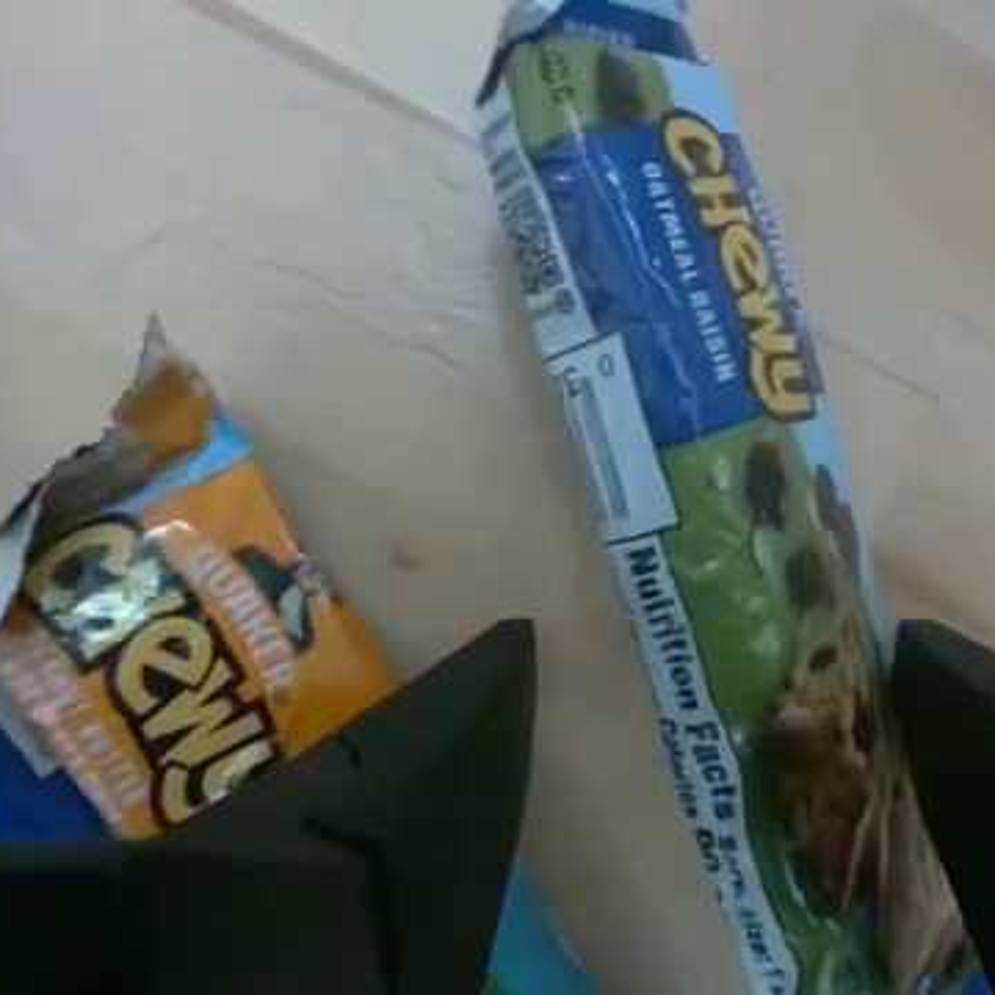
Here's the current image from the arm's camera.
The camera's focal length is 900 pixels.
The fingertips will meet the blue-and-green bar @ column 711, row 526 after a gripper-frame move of 3 mm left, 25 mm up and 20 mm back.
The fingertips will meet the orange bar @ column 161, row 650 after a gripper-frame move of 58 mm left, 11 mm up and 17 mm back.
